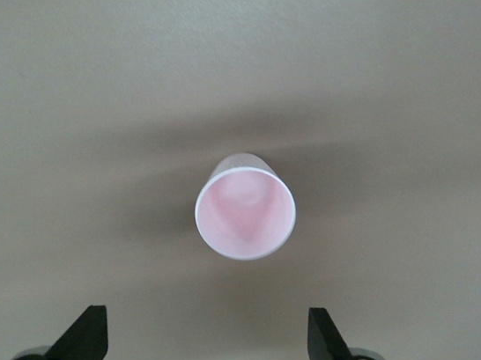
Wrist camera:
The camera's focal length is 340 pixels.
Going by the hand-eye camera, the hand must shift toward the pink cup up.
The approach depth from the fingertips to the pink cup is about 177 mm.
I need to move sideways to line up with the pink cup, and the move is 23 mm to the right.
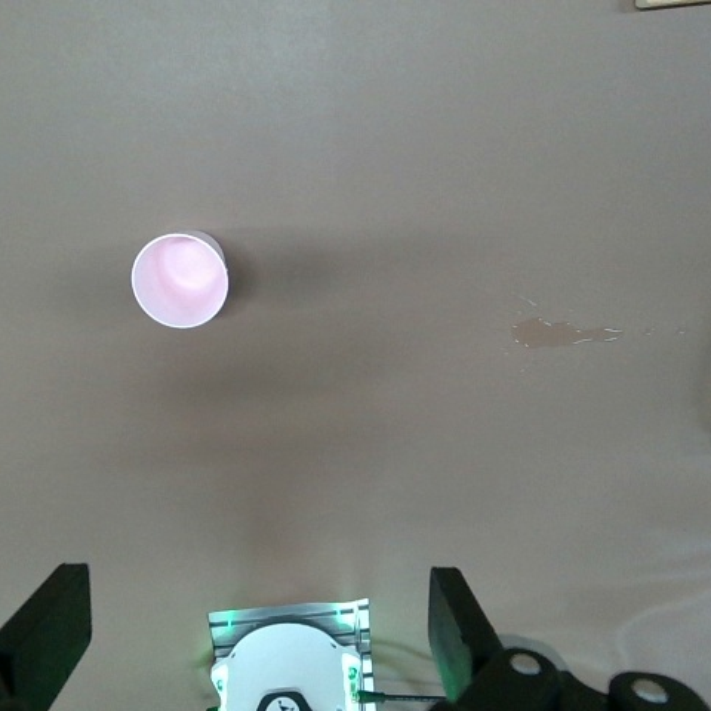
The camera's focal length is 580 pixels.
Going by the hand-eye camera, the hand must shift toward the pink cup up.
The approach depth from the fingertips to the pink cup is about 375 mm.
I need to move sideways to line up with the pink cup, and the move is 102 mm to the left.
